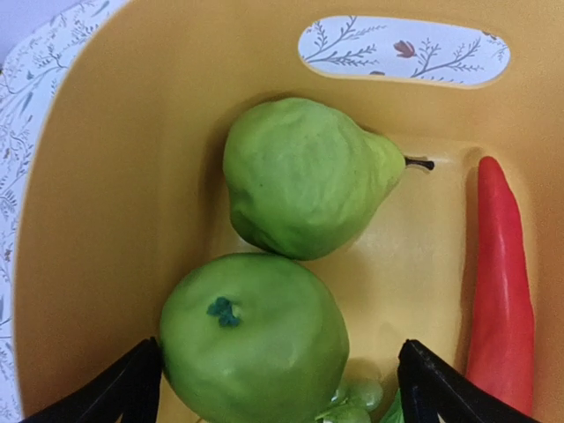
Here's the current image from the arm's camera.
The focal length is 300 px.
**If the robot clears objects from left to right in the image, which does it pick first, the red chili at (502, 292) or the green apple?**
the green apple

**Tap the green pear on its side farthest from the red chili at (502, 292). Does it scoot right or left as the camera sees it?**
right

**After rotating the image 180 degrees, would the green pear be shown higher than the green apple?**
no

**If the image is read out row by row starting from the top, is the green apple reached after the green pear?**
yes

